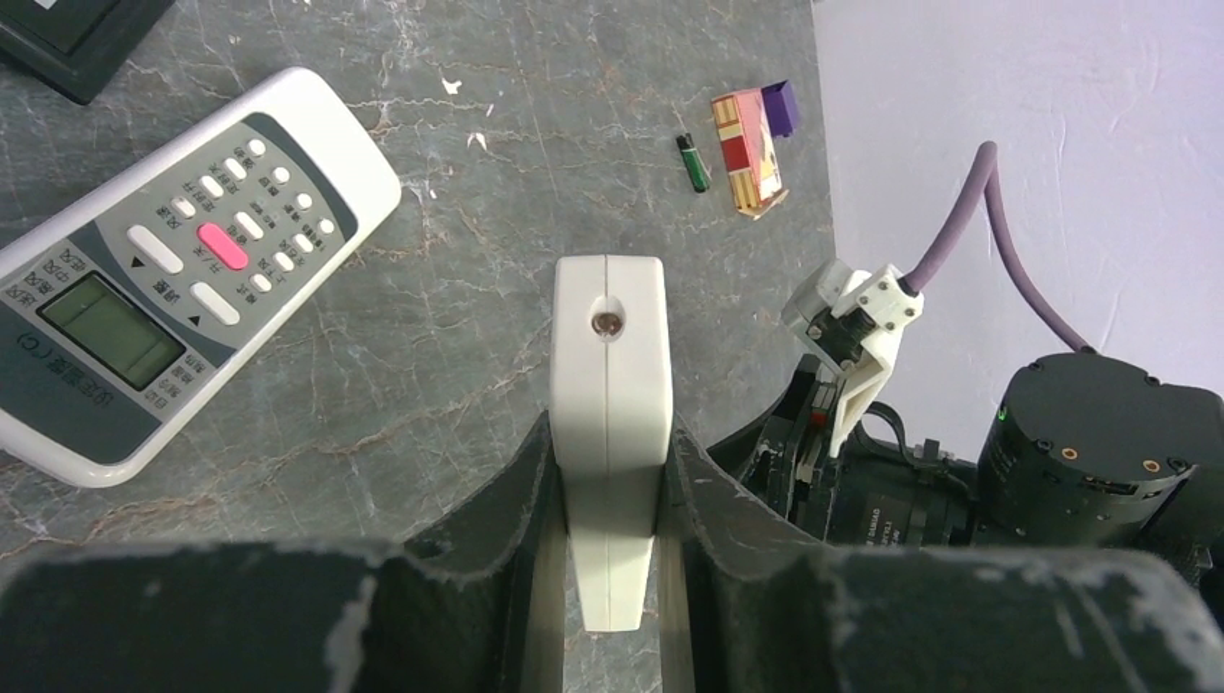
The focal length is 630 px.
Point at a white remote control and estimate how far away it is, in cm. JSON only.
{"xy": [159, 277], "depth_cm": 15.9}
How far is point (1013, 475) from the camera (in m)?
0.22
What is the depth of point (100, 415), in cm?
14.7
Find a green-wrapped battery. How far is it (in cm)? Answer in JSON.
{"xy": [690, 155], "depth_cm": 44.2}
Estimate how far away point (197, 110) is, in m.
0.18
